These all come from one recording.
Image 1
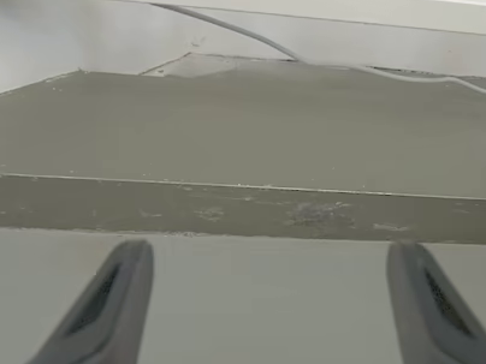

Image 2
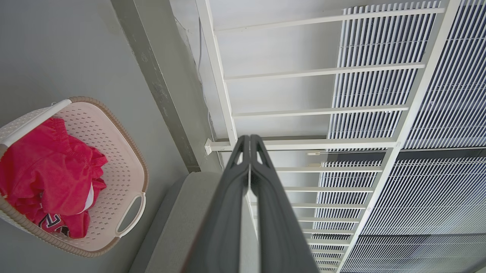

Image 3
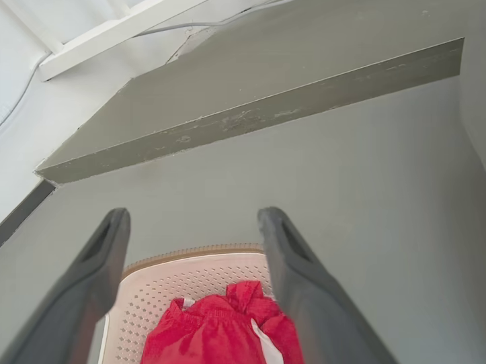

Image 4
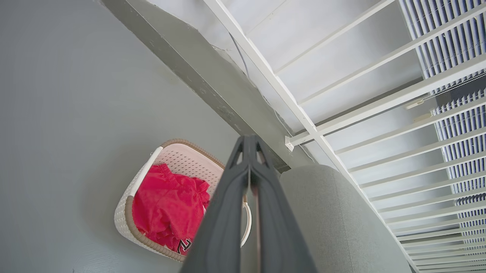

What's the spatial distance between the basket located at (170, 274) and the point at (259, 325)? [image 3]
13.7 centimetres.
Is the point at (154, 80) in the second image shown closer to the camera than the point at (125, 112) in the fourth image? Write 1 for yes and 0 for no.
0
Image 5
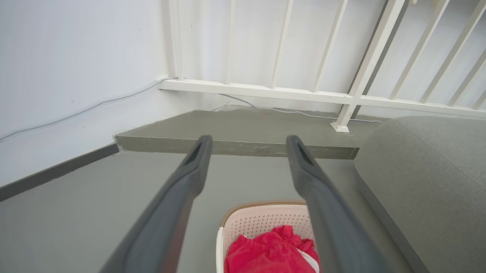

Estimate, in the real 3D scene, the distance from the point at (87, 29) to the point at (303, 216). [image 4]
83.8 centimetres.
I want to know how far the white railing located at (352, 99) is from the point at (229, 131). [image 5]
56.9 centimetres.
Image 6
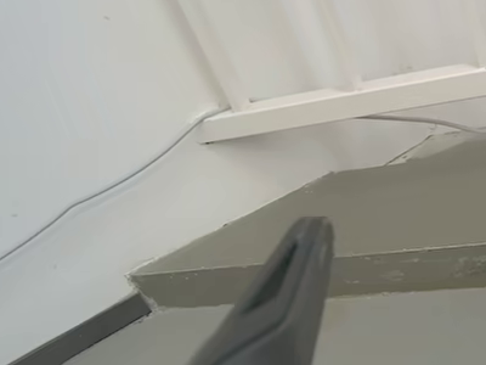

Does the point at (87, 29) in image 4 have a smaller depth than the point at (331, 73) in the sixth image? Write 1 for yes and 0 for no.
1
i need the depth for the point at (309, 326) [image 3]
7.5 centimetres.
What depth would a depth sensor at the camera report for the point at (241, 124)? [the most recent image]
93.9 centimetres.
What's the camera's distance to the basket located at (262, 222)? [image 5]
48.4 centimetres.
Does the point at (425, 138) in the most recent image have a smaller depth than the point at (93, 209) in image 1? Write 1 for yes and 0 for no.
0
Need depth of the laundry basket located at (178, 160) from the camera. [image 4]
48.8 centimetres.
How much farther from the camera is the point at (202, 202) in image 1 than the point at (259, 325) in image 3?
22.5 centimetres.
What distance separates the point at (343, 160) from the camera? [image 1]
71.6 centimetres.
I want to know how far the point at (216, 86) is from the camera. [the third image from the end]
73.8 centimetres.
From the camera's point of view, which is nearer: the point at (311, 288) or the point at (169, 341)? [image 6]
The point at (311, 288).
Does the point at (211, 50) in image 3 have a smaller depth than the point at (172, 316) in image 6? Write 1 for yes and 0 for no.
1
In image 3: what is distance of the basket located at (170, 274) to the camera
45.5 centimetres.
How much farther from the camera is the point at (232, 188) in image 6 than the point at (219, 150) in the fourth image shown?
32.3 centimetres.
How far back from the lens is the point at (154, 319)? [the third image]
48.8 centimetres.
